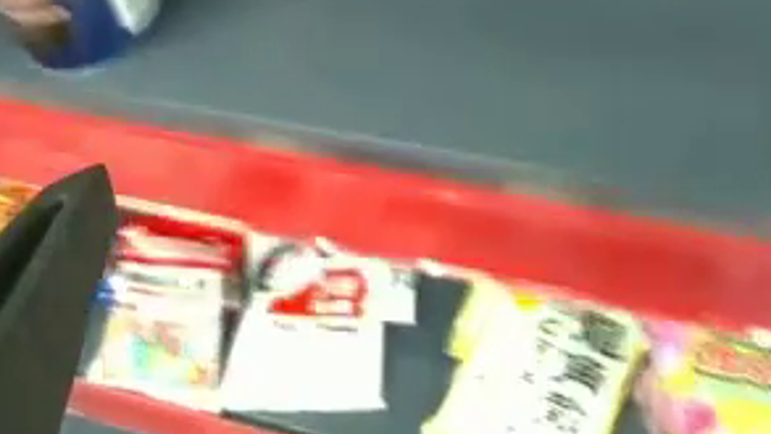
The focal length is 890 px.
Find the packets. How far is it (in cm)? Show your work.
Location: (538, 372)
Edge pixels: (448, 350), (617, 415)
Size in pixels = sqrt((617 - 448)^2 + (415 - 350)^2) = 181 px
Actual size: about 14.1 cm
Depth = focal length * actual size / size in pixels = 890 * 14.1 / 181 = 69.3 cm
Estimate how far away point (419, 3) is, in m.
0.382
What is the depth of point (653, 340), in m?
0.592
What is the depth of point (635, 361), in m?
0.685
